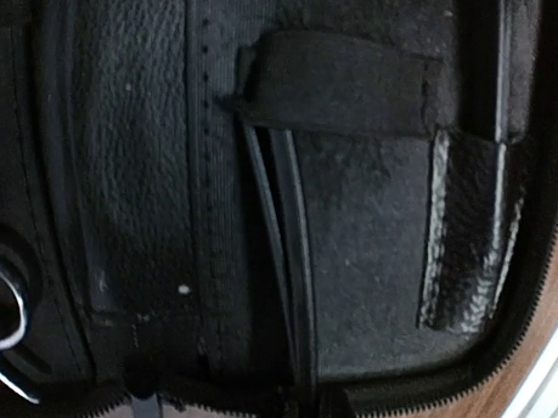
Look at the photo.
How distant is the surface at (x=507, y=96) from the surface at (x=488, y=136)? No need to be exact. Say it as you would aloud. one centimetre
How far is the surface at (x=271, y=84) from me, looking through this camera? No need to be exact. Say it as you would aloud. seven centimetres
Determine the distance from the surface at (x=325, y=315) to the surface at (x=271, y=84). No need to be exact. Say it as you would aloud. six centimetres
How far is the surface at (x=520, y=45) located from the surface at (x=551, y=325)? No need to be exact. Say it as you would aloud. eleven centimetres
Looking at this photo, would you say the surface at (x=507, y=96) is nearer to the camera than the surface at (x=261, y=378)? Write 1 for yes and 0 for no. 1
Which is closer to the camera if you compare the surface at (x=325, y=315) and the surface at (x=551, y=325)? the surface at (x=325, y=315)
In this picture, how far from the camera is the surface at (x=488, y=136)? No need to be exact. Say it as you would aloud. eight centimetres
